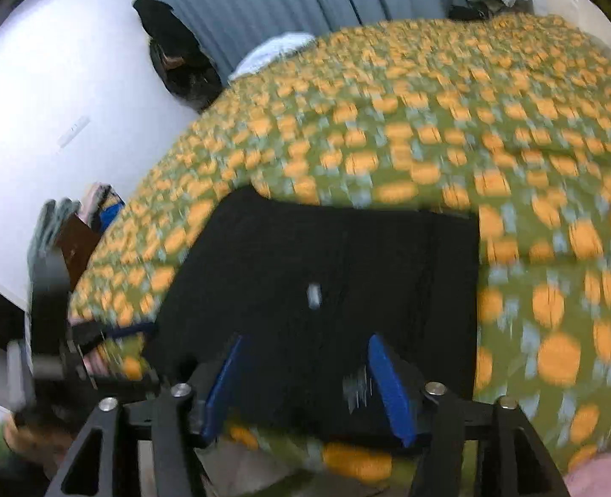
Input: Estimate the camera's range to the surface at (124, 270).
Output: 40.0 centimeters.
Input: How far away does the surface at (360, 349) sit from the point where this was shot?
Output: 17.0 centimeters.
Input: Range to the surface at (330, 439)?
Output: 14.1 centimeters.
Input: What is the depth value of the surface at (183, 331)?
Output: 23.4 centimeters.
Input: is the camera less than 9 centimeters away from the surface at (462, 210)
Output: Nope.
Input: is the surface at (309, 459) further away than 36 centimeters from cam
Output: Nope.
